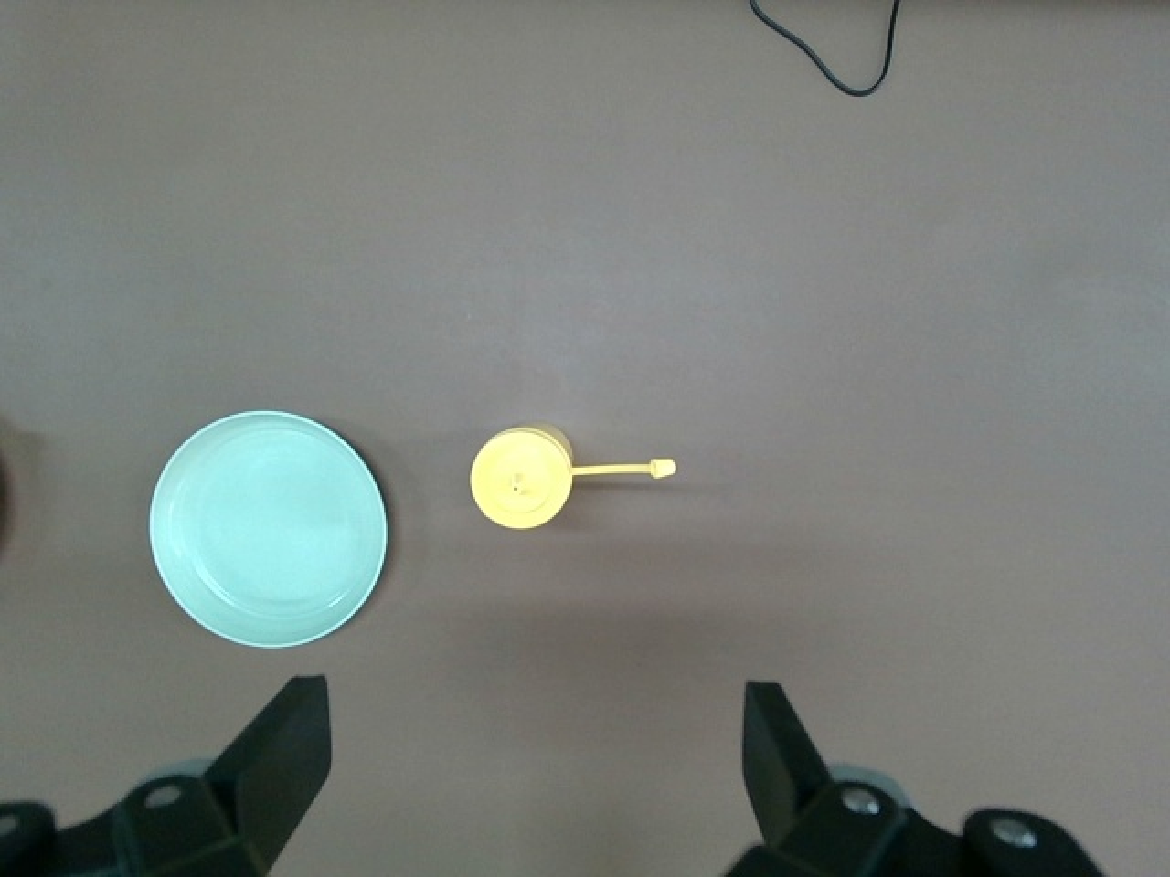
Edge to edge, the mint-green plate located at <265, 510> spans 19.7 cm.
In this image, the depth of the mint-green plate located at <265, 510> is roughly 60.1 cm.
